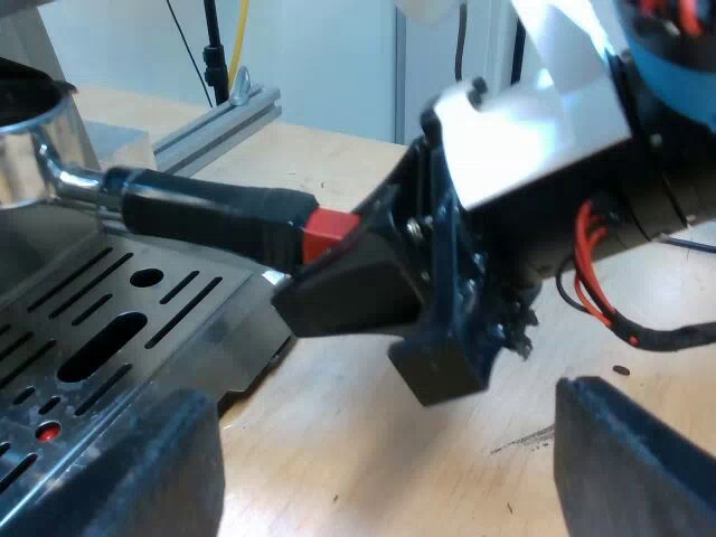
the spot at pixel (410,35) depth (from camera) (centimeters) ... 119.3
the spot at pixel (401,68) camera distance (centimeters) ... 122.9
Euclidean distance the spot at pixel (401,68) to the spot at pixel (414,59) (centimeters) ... 2.9
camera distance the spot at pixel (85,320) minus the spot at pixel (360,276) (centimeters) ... 13.6
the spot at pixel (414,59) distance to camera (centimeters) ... 121.6
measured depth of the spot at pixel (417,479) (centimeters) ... 34.6
